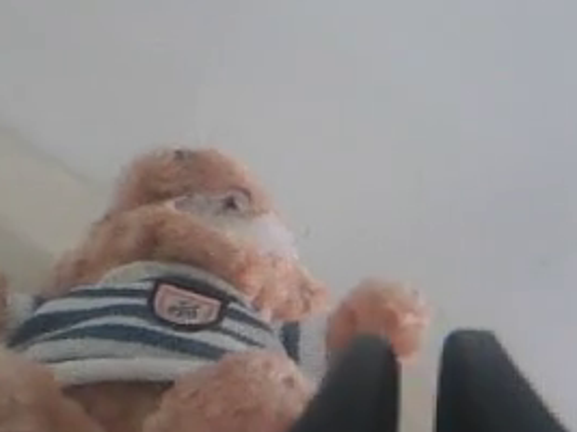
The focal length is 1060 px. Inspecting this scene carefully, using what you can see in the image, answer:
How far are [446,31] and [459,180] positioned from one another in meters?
0.101

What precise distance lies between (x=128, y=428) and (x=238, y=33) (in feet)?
1.033

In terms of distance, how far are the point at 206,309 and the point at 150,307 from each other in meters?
0.024

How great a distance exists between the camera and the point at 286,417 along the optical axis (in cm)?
31.2

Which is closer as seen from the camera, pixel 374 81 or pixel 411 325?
pixel 411 325

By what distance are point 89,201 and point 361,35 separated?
0.651ft

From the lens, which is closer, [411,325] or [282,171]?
[411,325]

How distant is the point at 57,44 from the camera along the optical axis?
66.9 cm

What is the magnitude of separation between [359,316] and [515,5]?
0.868 ft

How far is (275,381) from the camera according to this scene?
321 millimetres

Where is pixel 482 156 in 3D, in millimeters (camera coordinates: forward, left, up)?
(676, -125, 38)

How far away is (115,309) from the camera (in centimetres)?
44.3

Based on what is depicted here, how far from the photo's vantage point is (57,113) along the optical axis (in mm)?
690

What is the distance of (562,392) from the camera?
29.64 inches

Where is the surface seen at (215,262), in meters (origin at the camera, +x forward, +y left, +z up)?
(0.479, 0.032, -0.020)

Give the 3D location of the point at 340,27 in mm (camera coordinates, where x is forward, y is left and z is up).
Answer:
(647, -31, 116)

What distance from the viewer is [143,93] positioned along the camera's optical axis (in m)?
0.679

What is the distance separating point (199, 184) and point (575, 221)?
0.289 metres

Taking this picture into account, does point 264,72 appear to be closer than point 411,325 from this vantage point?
No

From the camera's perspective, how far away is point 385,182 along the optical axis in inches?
27.20

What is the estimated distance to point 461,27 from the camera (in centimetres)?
64.0
